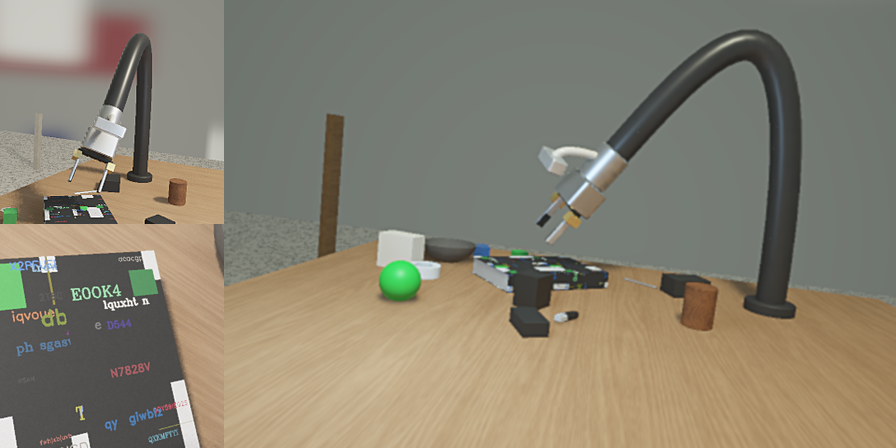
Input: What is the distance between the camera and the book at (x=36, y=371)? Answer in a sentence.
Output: The camera is separated from the book at (x=36, y=371) by 181 mm.
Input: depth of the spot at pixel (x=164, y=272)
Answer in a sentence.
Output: The spot at pixel (x=164, y=272) has a depth from the camera of 258 mm.
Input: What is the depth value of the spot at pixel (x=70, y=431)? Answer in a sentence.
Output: The range from the camera to the spot at pixel (x=70, y=431) is 182 mm.
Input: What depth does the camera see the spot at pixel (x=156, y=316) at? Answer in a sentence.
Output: The distance between the camera and the spot at pixel (x=156, y=316) comes out to 213 mm.
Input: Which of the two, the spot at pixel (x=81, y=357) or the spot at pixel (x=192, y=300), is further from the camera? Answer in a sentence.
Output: Comparing the spot at pixel (x=192, y=300) and the spot at pixel (x=81, y=357), the more distant object is the spot at pixel (x=192, y=300).
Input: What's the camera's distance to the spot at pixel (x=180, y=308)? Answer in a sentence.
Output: The camera sees the spot at pixel (x=180, y=308) at a depth of 257 mm.
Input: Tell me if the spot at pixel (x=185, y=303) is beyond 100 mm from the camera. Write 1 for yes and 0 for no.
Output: 1
